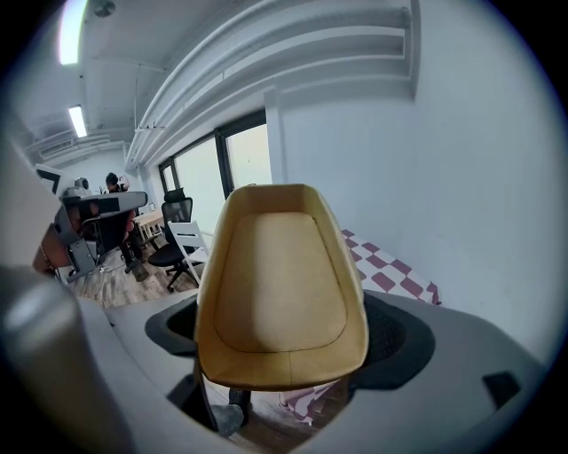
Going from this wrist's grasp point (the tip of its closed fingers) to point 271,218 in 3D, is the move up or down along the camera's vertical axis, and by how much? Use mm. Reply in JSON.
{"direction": "up", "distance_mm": 60}

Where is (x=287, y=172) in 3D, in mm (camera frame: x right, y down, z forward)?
(30, -410, 1010)

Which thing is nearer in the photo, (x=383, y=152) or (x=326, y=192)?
(x=383, y=152)

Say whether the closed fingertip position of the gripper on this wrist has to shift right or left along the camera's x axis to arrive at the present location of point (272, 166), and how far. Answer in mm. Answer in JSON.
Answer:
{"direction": "left", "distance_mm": 81}

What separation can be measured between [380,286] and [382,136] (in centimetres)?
83.3

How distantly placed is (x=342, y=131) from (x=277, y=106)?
0.502 m

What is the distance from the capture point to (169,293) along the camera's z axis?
3.903 feet

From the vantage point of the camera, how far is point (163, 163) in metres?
2.313

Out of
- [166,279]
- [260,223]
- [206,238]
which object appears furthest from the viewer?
[206,238]

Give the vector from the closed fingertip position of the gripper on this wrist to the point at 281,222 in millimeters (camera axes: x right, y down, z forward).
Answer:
(5, -56, 51)

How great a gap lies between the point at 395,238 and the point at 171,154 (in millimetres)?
3484

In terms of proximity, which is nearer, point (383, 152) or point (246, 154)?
point (383, 152)

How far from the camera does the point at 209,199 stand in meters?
2.032

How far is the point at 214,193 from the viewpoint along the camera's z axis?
75.56 inches

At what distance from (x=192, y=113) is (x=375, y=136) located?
1.896m

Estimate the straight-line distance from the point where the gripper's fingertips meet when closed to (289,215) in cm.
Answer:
8.9

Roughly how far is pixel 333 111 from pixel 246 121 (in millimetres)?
935

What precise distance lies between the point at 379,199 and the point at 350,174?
0.262m

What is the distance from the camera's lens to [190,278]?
143.4cm

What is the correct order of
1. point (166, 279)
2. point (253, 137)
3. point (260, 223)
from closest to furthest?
point (260, 223) → point (253, 137) → point (166, 279)

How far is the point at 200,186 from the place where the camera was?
203.4 centimetres

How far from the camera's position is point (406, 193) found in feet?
2.209

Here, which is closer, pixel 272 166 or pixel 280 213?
pixel 280 213

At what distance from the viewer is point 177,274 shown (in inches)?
53.24

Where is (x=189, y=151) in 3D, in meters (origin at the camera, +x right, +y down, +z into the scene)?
(-1.605, -1.262, 1.853)

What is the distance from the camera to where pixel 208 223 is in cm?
234.7

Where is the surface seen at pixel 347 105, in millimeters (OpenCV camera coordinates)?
(404, -749, 631)
